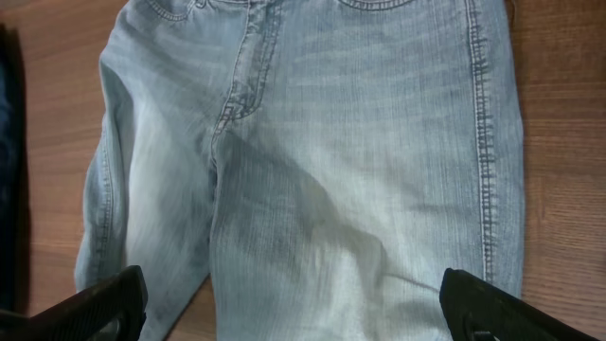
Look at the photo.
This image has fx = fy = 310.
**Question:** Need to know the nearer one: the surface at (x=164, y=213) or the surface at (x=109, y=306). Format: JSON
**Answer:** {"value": "surface at (x=109, y=306)"}

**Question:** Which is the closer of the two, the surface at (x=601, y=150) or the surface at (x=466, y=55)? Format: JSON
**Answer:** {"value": "surface at (x=601, y=150)"}

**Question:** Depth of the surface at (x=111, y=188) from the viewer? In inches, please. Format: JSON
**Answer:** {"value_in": 13.6}

